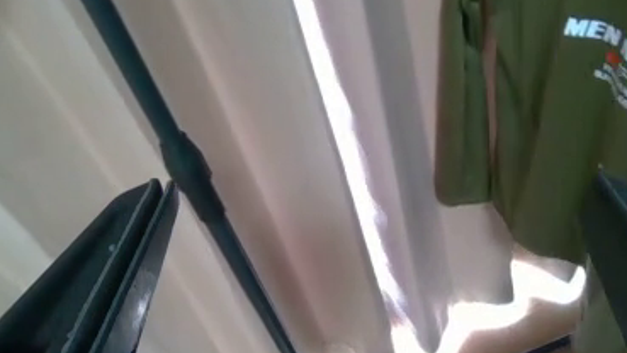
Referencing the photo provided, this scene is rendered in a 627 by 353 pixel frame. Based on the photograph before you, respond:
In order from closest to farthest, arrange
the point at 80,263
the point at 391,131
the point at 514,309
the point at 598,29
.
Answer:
the point at 80,263 → the point at 598,29 → the point at 391,131 → the point at 514,309

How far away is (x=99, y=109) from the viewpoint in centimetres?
60.2

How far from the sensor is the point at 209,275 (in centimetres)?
81.3

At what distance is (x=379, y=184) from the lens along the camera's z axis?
78.1 cm

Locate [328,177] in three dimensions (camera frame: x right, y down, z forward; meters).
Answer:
(0.020, 0.001, 0.747)

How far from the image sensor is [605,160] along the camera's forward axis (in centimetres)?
60.8

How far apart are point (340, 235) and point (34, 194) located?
0.410 metres

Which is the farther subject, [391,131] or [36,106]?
[391,131]

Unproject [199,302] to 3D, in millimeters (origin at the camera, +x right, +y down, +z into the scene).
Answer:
(-178, 198, 863)

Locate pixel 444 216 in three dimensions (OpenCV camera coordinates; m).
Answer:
(0.211, 0.065, 0.891)

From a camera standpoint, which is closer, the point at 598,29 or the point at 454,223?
the point at 598,29

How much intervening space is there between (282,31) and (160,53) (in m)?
0.132

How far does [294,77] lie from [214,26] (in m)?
0.102

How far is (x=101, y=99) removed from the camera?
591 millimetres

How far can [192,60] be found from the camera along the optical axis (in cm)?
63.8

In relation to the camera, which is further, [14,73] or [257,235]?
[257,235]

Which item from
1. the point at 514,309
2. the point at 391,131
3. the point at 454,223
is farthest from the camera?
the point at 514,309

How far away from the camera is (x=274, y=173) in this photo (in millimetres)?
765

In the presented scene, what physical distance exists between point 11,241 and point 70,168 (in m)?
0.117

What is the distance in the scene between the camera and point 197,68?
647 millimetres

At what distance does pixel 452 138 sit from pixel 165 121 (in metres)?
0.412

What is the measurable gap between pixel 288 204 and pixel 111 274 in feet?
2.251

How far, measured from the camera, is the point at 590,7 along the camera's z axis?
509 millimetres
